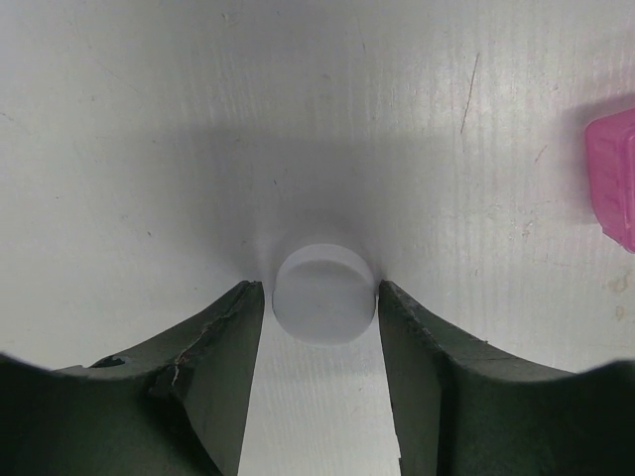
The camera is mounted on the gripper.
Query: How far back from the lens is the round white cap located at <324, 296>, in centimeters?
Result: About 14.0 cm
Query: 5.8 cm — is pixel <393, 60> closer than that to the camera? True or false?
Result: False
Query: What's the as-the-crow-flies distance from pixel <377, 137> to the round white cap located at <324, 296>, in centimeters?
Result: About 5.8 cm
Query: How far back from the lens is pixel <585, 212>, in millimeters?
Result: About 132 mm
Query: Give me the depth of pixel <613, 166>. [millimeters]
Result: About 109 mm
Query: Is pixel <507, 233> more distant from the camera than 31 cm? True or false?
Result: False
